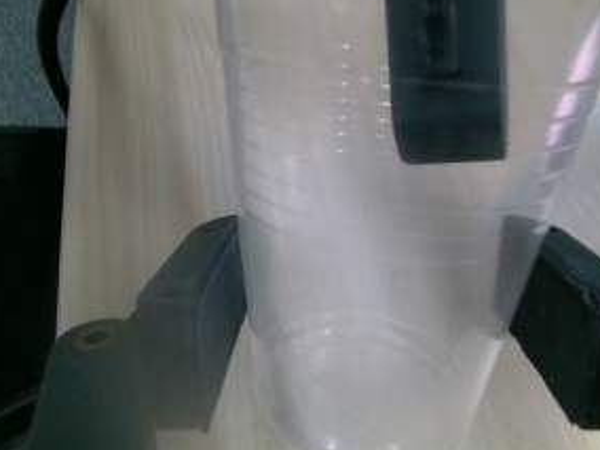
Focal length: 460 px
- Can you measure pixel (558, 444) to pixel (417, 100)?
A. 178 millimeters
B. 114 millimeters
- A. 178 millimeters
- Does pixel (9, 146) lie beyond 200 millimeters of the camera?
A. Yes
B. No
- A. Yes
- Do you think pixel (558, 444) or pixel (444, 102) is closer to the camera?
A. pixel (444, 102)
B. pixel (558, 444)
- A. pixel (444, 102)
